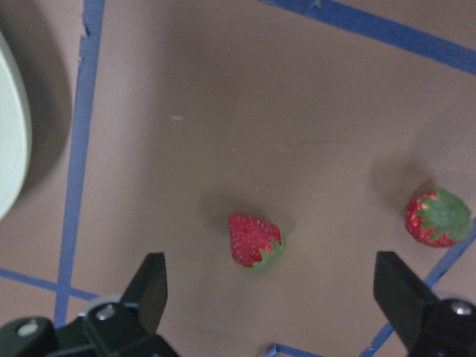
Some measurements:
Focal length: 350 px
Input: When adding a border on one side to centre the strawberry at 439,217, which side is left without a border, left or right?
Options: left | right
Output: left
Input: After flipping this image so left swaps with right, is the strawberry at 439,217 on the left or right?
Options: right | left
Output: left
